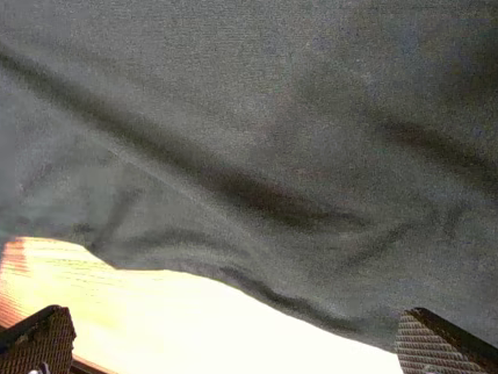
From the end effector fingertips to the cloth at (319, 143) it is 3 in.
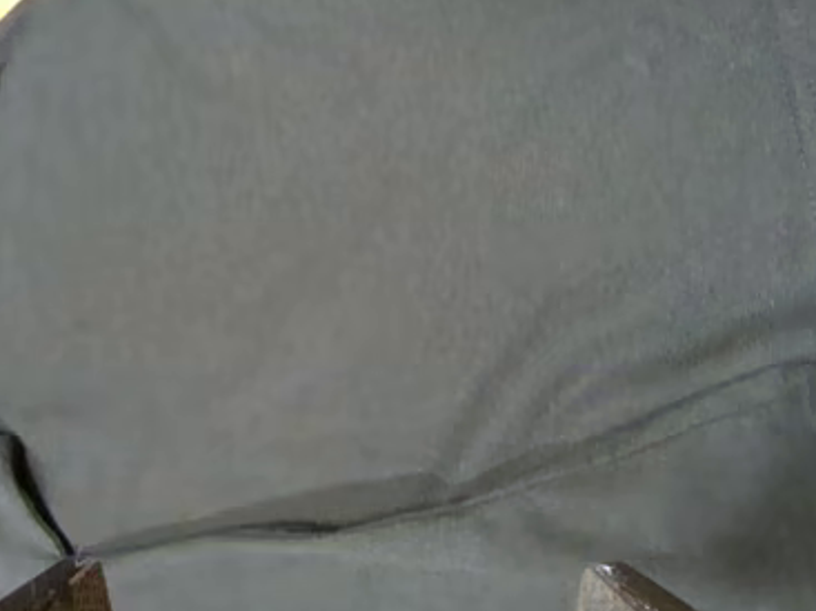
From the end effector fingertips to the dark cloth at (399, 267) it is 7 in.
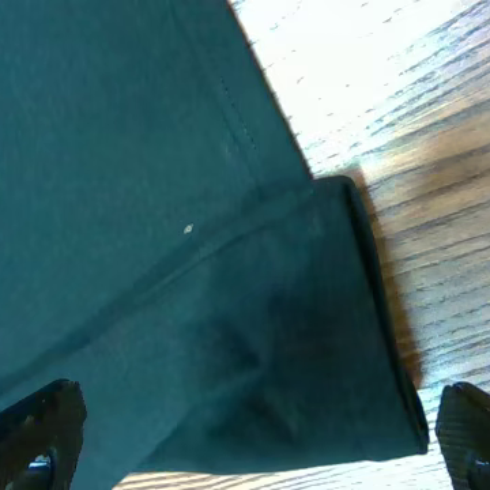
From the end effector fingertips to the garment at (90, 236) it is 5 in.
